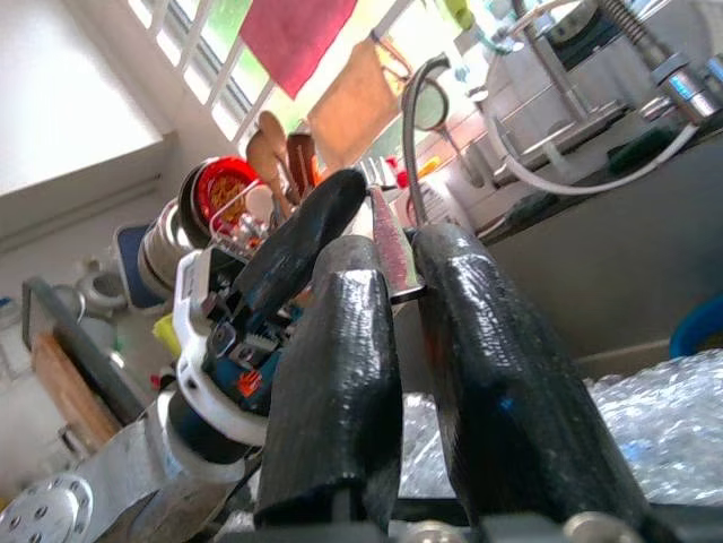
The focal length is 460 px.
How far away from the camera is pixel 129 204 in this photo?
1.020 meters

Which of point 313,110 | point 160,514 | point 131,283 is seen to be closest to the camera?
point 160,514

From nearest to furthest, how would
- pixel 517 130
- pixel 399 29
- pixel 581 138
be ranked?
pixel 581 138 → pixel 517 130 → pixel 399 29

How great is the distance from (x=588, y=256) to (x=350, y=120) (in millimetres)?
438

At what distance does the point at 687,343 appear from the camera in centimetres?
47.3

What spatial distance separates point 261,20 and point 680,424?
795 mm

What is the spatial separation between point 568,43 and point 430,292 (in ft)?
1.821

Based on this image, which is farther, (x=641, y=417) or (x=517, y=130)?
(x=517, y=130)

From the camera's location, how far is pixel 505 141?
584 millimetres

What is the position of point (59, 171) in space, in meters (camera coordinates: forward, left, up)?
(0.815, 0.550, 0.166)

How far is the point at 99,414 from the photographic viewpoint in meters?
0.518

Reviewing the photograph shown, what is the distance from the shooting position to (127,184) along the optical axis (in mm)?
986

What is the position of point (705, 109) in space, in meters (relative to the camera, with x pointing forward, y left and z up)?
(0.302, -0.231, 0.103)

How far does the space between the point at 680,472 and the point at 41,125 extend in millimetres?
1034

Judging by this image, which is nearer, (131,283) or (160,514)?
(160,514)

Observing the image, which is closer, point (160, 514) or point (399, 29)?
point (160, 514)

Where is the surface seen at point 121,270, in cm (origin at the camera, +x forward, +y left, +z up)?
(92.0, 49.2, -1.6)

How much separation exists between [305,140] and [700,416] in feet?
2.461

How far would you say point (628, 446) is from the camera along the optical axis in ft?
0.438

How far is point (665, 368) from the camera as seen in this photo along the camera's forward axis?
15.0cm

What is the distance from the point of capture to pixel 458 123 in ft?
2.192

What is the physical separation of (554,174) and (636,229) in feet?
0.367

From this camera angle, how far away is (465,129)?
65.8cm
